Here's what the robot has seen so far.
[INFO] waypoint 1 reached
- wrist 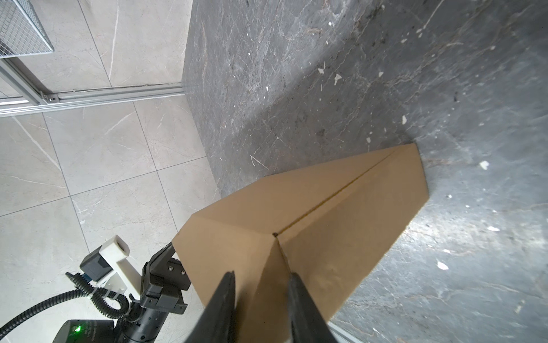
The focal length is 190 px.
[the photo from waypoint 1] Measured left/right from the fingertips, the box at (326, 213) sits 1.4 inches to the right.
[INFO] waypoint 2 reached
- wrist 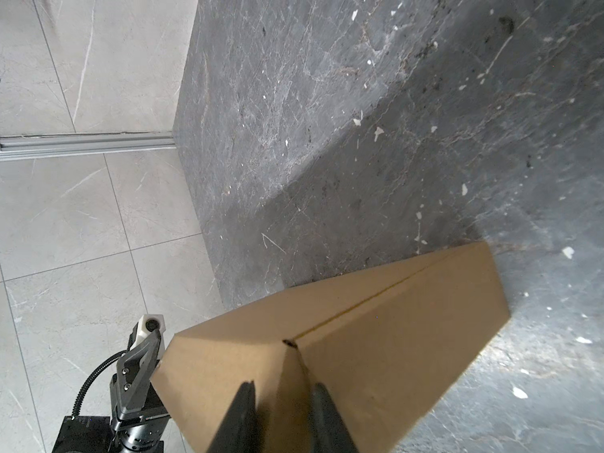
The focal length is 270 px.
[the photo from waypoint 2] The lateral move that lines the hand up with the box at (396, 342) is 2.0 inches to the right.
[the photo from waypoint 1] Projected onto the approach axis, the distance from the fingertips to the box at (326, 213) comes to 0.9 inches.
